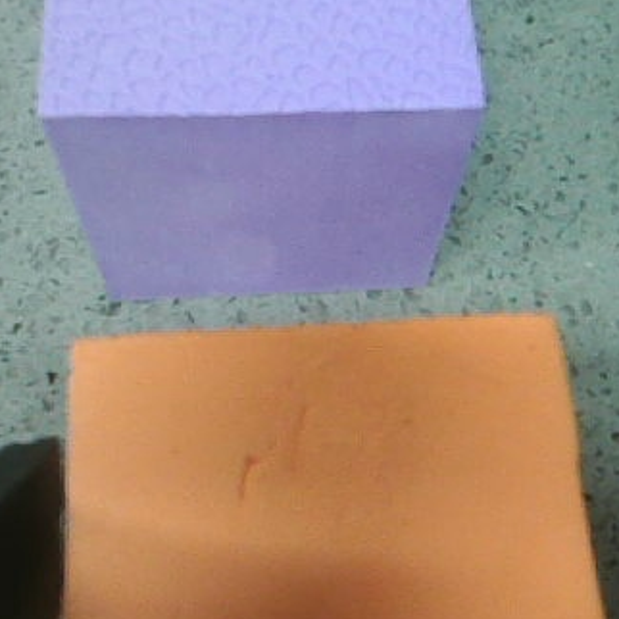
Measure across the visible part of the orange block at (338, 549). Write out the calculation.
Real size ≈ 5.6 cm
Edges: (70, 549), (591, 549)
Apparent size = 591 − 70 = 521 px
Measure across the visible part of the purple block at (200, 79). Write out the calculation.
Real size ≈ 5.9 cm
Edges: (41, 79), (479, 79)
Apparent size = 479 − 41 = 438 px
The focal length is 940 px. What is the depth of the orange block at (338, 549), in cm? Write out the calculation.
Depth = focal length × real size ÷ apparent size = 940 × 5.6 ÷ 521 = 10.1 cm
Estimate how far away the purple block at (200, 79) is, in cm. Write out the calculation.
Depth = focal length × real size ÷ apparent size = 940 × 5.9 ÷ 438 = 12.7 cm
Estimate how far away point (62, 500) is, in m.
0.108
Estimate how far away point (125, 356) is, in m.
0.111
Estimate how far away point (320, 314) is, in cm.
17.9
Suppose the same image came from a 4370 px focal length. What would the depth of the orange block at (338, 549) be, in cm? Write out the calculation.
Depth = focal length × real size ÷ apparent size = 4370 × 5.6 ÷ 521 = 47.0 cm
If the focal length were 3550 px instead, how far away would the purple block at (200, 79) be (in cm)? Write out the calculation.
Depth = focal length × real size ÷ apparent size = 3550 × 5.9 ÷ 438 = 47.8 cm
